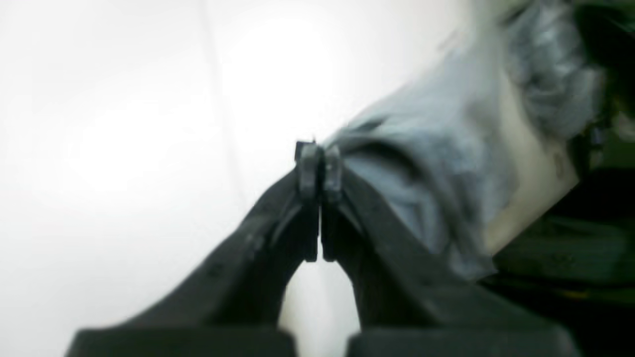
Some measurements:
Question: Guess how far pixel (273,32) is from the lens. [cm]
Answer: 20.3 centimetres

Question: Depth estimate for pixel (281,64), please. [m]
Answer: 0.206 metres

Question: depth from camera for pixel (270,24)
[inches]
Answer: 7.9 inches

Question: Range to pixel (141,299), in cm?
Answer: 15.1 centimetres

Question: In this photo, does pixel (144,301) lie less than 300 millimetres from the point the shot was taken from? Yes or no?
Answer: yes

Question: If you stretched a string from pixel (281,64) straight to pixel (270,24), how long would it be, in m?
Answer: 0.030 metres

